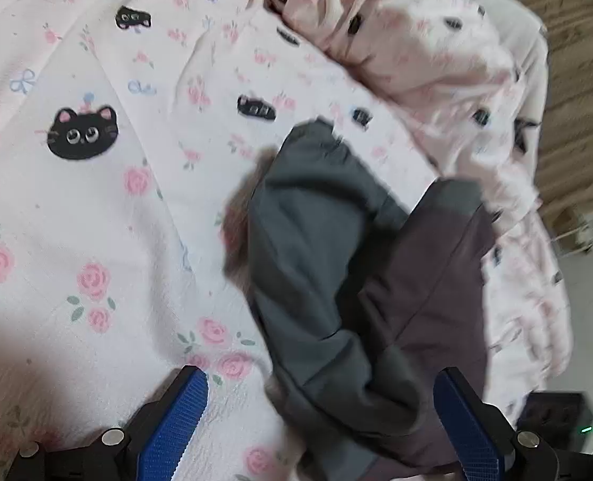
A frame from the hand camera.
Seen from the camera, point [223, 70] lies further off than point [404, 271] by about 2.9 inches.
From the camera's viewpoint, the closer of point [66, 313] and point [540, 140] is point [66, 313].
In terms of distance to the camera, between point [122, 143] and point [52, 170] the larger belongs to point [122, 143].
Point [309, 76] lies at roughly 12.3 inches from the camera.
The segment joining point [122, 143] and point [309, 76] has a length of 9.5 inches.
